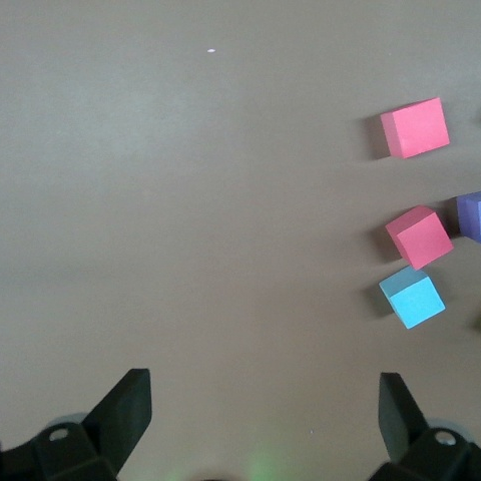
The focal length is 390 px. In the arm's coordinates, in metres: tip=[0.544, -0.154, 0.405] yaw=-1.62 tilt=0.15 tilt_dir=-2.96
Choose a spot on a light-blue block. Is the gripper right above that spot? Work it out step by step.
Light-blue block: at (411, 293)
Where the gripper would land: (273, 222)
Gap right in the picture ~ 0.189 m
Gap up in the picture ~ -0.094 m
Picture right, in the arm's axes = (cos(yaw), sin(yaw)) = (cos(-1.62), sin(-1.62)) = (-0.049, -0.999)
Picture up, in the arm's axes = (-sin(yaw), cos(yaw)) = (0.999, -0.049)
Move = gap right * picture right + gap up * picture up = 0.189 * (-0.049, -0.999) + (-0.094) * (0.999, -0.049) = (-0.103, -0.184) m
Goal = tip + move = (0.544, -0.154) + (-0.103, -0.184) = (0.441, -0.338) m
Length of the move = sqrt((-0.103)**2 + (-0.184)**2) = 0.211 m
Lined up (within 0.02 m)? 0.211 >= 0.02, so no
